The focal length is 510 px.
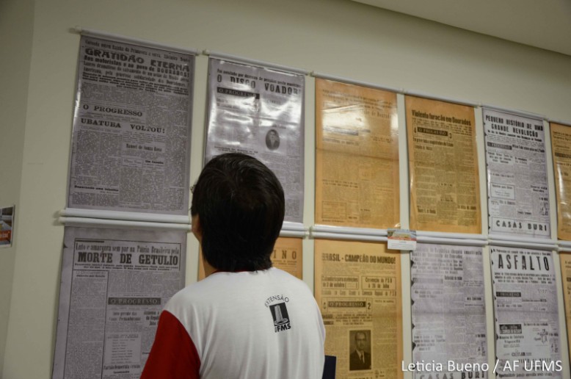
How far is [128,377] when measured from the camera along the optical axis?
1.71 metres

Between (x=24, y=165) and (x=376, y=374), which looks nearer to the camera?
(x=24, y=165)

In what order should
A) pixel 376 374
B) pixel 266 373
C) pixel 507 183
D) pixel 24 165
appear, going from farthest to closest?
1. pixel 507 183
2. pixel 376 374
3. pixel 24 165
4. pixel 266 373

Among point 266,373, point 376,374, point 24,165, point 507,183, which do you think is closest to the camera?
point 266,373

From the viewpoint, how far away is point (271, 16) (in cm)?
216

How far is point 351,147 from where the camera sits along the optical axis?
221cm

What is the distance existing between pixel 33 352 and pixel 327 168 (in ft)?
4.17

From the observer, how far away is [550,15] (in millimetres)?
2426

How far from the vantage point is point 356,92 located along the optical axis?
2271 mm

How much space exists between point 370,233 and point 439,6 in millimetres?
1108

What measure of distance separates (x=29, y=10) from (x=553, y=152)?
2.55 meters

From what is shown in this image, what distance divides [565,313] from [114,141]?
91.1 inches

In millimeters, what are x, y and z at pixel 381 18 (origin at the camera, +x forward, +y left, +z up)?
(2383, -451, 804)

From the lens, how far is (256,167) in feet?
3.32

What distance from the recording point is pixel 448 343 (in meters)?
2.25

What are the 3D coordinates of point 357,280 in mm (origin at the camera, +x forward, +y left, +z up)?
(2125, -301, -384)

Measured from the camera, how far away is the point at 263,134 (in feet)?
6.72

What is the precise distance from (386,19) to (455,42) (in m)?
0.42

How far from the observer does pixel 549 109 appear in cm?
277

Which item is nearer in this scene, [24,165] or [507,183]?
[24,165]

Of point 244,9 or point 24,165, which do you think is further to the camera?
point 244,9

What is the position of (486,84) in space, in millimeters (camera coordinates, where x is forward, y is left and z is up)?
(2611, -1041, 544)

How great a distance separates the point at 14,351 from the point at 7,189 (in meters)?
0.54
